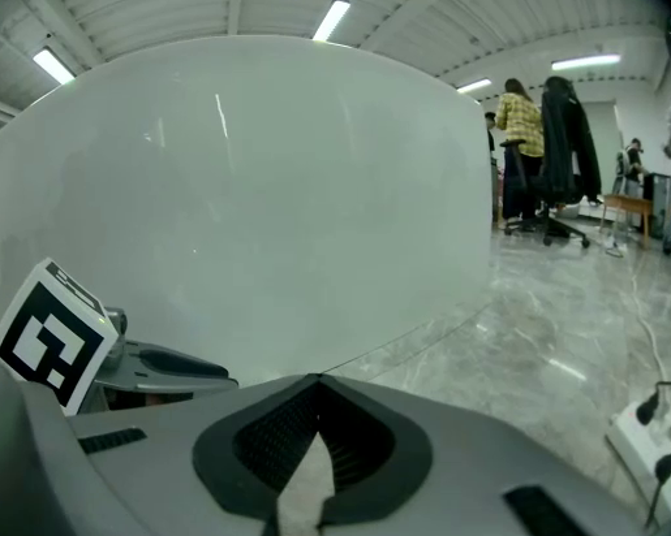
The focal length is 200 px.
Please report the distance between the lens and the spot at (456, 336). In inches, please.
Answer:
Around 15.4 in
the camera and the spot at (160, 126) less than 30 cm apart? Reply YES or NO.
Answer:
YES
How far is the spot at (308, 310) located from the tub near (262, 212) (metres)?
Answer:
Around 0.163 m
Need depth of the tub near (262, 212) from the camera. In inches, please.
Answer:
Around 9.4 in
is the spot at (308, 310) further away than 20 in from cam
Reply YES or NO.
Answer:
NO
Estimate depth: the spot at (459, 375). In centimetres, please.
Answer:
Around 29.2 cm
